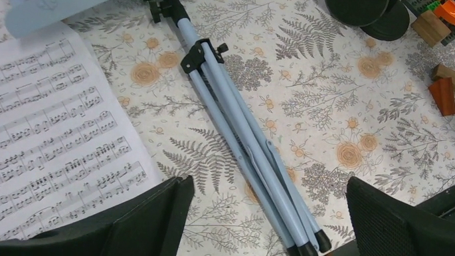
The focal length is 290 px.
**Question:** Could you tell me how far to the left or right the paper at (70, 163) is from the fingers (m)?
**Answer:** Left 0.250 metres.

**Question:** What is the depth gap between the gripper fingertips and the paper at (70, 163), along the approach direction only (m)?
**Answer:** Approx. 0.127 metres.

